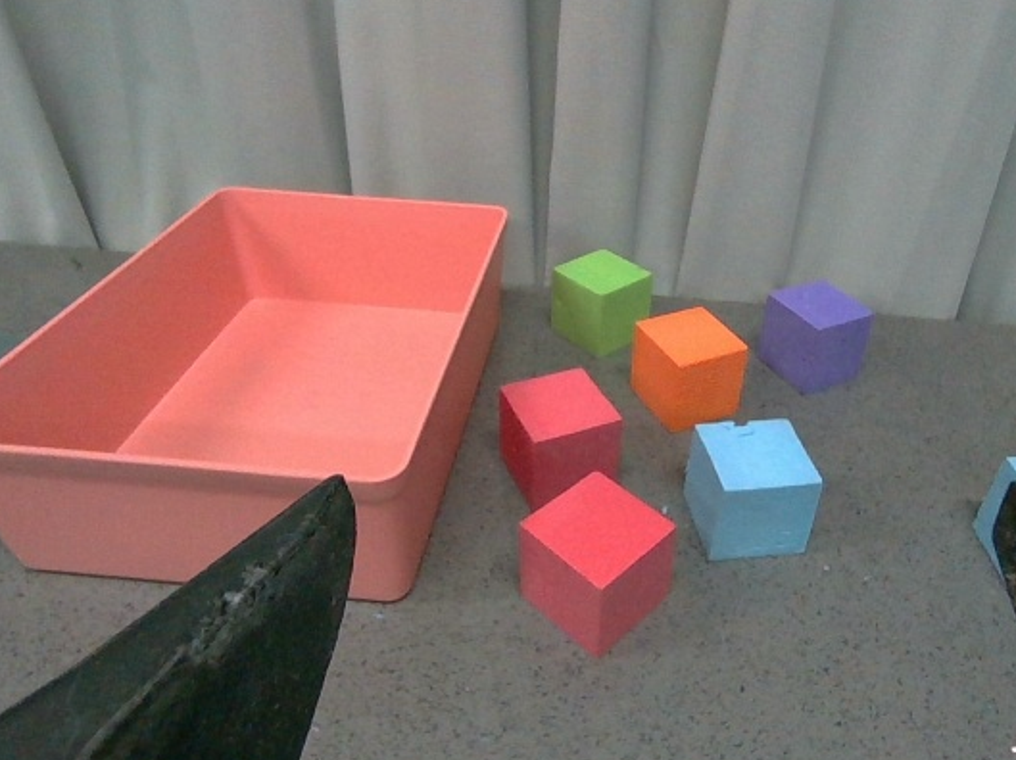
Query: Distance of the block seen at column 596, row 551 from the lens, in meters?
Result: 0.387
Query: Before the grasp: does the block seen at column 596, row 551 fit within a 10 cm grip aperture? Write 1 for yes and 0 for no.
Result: 1
